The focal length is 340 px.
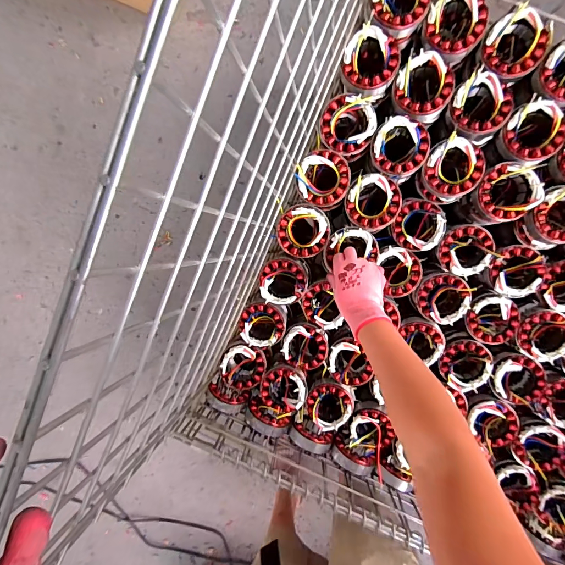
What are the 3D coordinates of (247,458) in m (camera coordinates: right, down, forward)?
(-0.060, 0.300, 0.579)

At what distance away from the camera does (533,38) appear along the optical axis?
488 mm

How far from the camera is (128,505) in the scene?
113.1 cm

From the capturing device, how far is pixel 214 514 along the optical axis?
1118 mm

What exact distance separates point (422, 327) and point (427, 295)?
0.056m

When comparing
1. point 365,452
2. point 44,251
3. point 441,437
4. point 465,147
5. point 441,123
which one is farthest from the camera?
point 44,251

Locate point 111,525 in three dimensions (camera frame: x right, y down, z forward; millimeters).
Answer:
(-580, 825, 1156)

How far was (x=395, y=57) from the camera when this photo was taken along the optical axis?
50.4 centimetres

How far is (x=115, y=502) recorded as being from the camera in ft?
3.706

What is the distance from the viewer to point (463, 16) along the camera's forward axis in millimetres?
520

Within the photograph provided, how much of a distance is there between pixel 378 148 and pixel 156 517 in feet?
4.270

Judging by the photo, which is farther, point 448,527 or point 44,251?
point 44,251

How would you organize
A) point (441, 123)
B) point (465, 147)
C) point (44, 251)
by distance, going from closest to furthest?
1. point (465, 147)
2. point (441, 123)
3. point (44, 251)

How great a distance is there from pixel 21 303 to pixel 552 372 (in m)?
1.408

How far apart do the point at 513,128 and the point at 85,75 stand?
1044 millimetres

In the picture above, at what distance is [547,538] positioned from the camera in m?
0.607

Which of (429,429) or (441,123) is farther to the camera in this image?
(441,123)

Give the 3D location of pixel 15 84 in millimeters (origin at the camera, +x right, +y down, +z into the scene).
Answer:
(-852, -630, 1083)

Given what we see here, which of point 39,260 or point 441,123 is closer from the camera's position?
point 441,123

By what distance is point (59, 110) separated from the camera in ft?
3.146

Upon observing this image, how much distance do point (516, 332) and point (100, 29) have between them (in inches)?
47.31

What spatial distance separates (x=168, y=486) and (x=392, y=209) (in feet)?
3.668

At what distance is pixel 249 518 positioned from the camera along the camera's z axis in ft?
3.589
